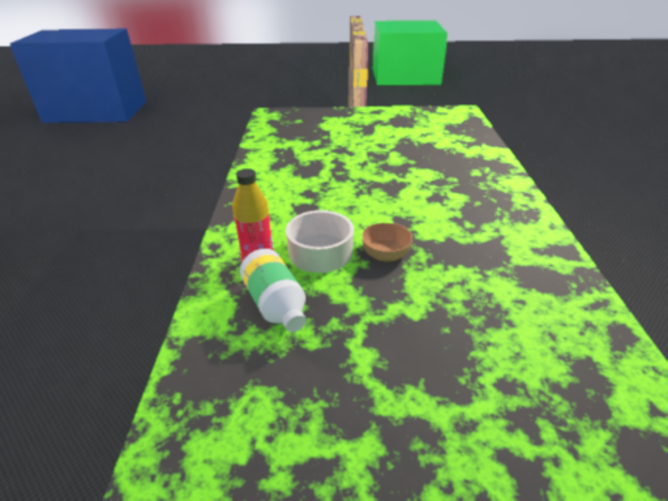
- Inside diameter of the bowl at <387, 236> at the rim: 8.6 centimetres
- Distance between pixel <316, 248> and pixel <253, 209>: 12.0 centimetres
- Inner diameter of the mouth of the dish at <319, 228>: 10.7 centimetres
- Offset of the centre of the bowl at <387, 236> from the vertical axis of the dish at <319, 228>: 11.7 centimetres
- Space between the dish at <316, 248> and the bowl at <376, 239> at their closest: 1.5 centimetres
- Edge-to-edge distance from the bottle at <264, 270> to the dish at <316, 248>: 3.4 centimetres
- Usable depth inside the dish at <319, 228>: 5.0 centimetres
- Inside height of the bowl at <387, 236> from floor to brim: 3.0 centimetres
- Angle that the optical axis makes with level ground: 37 degrees
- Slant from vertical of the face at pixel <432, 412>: 90 degrees
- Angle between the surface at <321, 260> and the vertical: 2 degrees
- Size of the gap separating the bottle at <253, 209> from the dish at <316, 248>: 2.6 centimetres
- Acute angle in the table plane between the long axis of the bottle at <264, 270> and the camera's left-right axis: 62 degrees
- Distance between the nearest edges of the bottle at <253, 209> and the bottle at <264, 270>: 2.1 centimetres
